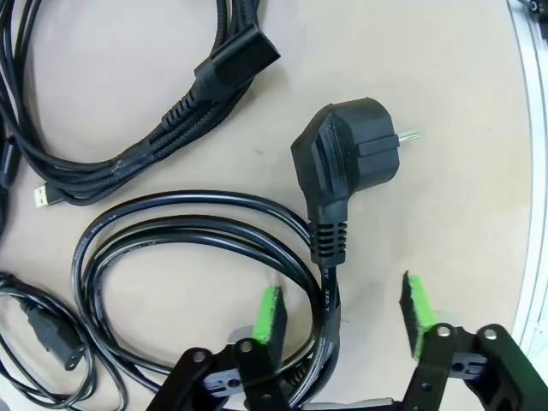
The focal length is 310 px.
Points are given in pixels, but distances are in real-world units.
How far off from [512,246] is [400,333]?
0.09m

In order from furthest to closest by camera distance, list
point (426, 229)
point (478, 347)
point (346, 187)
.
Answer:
point (426, 229) → point (346, 187) → point (478, 347)

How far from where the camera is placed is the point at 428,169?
145 millimetres

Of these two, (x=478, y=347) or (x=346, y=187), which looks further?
(x=346, y=187)

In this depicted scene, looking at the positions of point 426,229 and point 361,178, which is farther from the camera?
point 426,229

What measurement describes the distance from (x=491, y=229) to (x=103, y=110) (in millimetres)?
229

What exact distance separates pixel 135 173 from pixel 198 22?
7.9 cm

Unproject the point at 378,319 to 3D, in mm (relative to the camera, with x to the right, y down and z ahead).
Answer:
(61, 66, 172)

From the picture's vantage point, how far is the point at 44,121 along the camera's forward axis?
14.3 cm

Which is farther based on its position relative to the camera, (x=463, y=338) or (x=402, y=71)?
(x=402, y=71)

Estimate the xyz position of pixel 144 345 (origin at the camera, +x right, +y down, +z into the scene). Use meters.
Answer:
(-0.089, 0.092, 0.185)

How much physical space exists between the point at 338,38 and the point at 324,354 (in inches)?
6.11

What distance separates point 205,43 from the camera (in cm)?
13.1

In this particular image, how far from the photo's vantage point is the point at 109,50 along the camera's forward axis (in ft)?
0.43

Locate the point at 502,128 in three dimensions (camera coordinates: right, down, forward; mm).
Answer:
(126, -46, 136)

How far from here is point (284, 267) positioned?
0.15m

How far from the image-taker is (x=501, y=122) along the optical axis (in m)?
0.14

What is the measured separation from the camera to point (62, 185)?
5.39 inches

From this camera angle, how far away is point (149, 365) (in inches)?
7.15

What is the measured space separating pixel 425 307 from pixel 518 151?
11.3 centimetres

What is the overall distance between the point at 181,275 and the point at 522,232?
21.2cm

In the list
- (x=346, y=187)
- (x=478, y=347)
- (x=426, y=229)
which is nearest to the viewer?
(x=478, y=347)

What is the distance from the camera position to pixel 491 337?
0.08 m
